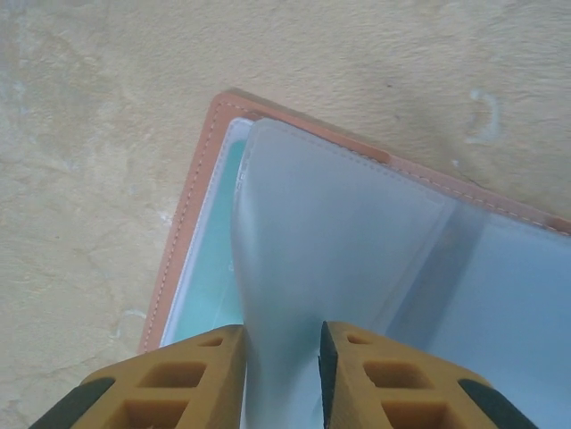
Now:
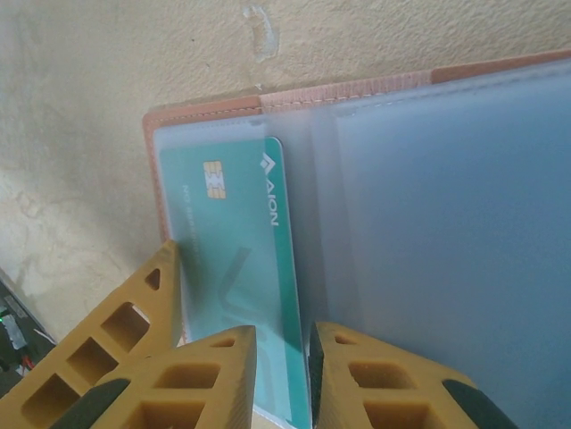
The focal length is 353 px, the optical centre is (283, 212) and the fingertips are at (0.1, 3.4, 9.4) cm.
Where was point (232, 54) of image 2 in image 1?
[436, 122]
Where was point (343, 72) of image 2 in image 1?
[557, 189]
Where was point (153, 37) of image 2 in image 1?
[331, 55]
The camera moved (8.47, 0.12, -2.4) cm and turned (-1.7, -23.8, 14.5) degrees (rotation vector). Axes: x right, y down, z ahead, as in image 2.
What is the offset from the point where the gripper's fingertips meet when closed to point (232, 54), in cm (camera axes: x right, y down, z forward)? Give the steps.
Same point in image 1: (436, 122)
Lens distortion: small
Without the rotation = (436, 122) rotated by (1.7, 23.8, -14.5) degrees = (621, 9)
Parallax in x = 621 − 232 = 389 px
Pixels from centre = 621 − 283 = 338 px
Depth = (focal length × move right − pixels from centre × move ahead) ÷ parallax = (353 × 8.47 − 338 × (-2.4)) ÷ 389 = (2989.91 − (-811.2)) ÷ 389 = 3801.11 ÷ 389 = 9.8 cm
Right of the camera = (x − centre x) × depth ÷ focal length = (232 − 283) × 9.8 ÷ 353 = -1.4 cm
Down from the camera = (y − centre y) × depth ÷ focal length = (54 − 212) × 9.8 ÷ 353 = -4.4 cm
From the fingertips = (right, down, depth) − fingertips = (-1.4, -4.4, 9.8) − (0.1, 3.4, 9.4) = (-1.5, -7.8, 0.4) cm
Would the fingertips close on that exact spot? no
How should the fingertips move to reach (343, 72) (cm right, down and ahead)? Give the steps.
Same point in image 1: (557, 189)
Lens distortion: small
Without the rotation = (557, 189) rotated by (1.7, 23.8, -14.5) degrees = (906, 21)
Parallax in x = 906 − 343 = 563 px
Pixels from centre = 906 − 283 = 623 px
Depth = (focal length × move right − pixels from centre × move ahead) ÷ parallax = (353 × 8.47 − 623 × (-2.4)) ÷ 563 = (2989.91 − (-1495.2)) ÷ 563 = 4485.11 ÷ 563 = 8.0 cm
Right of the camera = (x − centre x) × depth ÷ focal length = (343 − 283) × 8.0 ÷ 353 = 1.4 cm
Down from the camera = (y − centre y) × depth ÷ focal length = (72 − 212) × 8.0 ÷ 353 = -3.2 cm
From the fingertips = (right, down, depth) − fingertips = (1.4, -3.2, 8.0) − (0.1, 3.4, 9.4) = (1.3, -6.6, -1.4) cm
Would the fingertips close on that exact spot? no
